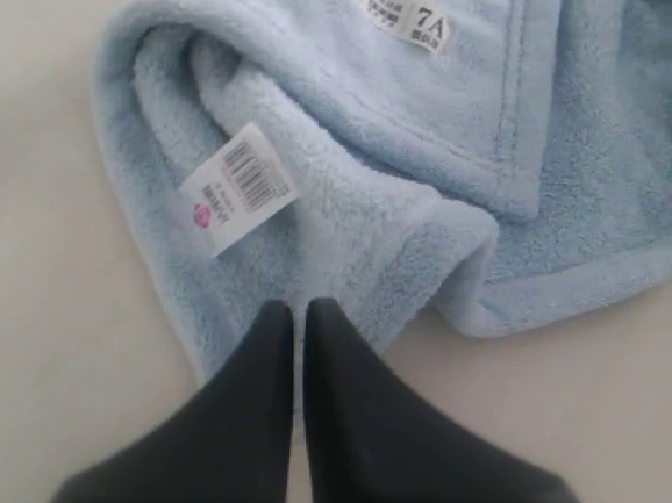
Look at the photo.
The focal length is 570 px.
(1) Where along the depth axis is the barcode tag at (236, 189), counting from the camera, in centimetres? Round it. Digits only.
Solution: 21
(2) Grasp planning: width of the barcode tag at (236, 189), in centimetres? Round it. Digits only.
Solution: 4
